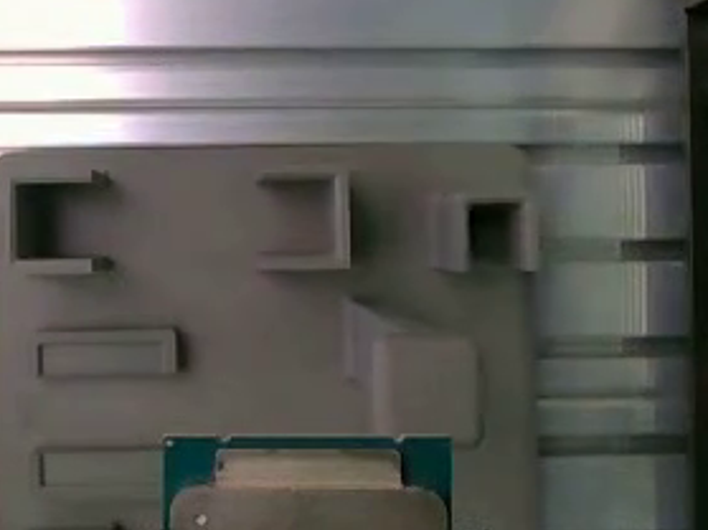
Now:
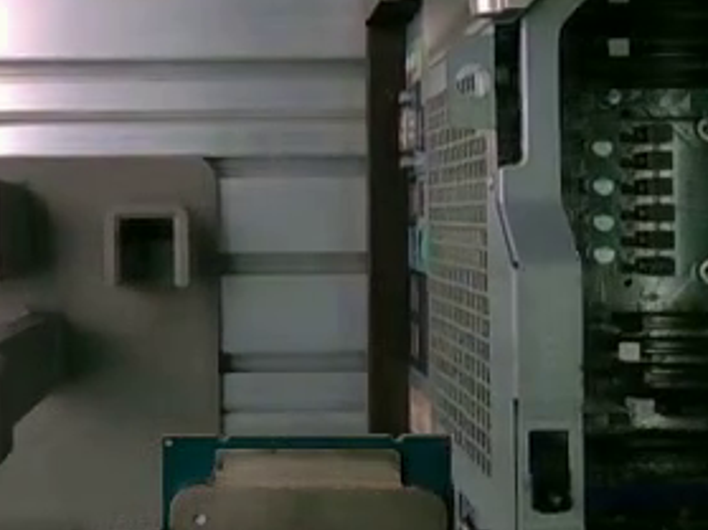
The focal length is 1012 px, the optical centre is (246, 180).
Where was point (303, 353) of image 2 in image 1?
[613, 339]
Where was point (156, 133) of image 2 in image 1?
[466, 120]
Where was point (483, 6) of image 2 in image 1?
out of view
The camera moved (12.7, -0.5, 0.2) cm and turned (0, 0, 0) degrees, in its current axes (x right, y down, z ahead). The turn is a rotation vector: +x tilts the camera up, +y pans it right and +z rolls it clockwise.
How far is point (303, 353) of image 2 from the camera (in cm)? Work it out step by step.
Match in image 1: (613, 339)
Lens distortion: small
Corrected for the turn = (613, 339) rotated by (0, 0, 0) degrees = (613, 339)
Parallax in x = 613 - 303 = 310 px
Pixels from centre = 613 - 246 = 367 px
Depth = (focal length · move right - pixels from centre · move ahead) / parallax = (1012 · 12.7 - 367 · 0.2) / 310 = (12852.4 - 73.4) / 310 = 12779 / 310 = 41.2 cm
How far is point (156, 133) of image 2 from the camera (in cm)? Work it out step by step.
Match in image 1: (466, 120)
Lens distortion: small
Corrected for the turn = (466, 120) rotated by (0, 0, 0) degrees = (466, 120)
Parallax in x = 466 - 156 = 310 px
Pixels from centre = 466 - 246 = 220 px
Depth = (focal length · move right - pixels from centre · move ahead) / parallax = (1012 · 12.7 - 220 · 0.2) / 310 = (12852.4 - 44) / 310 = 12808.4 / 310 = 41.3 cm
